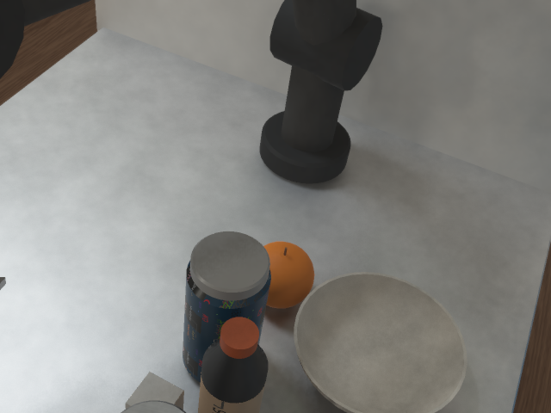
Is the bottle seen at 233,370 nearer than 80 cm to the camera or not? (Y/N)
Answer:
Y
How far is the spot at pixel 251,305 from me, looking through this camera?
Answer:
58.1 cm
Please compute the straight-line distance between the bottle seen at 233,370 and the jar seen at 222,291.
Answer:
6.3 cm
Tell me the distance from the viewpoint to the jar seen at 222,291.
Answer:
56.3 cm
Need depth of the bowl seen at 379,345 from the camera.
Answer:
72.2 cm
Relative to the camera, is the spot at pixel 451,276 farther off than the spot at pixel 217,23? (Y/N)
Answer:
N
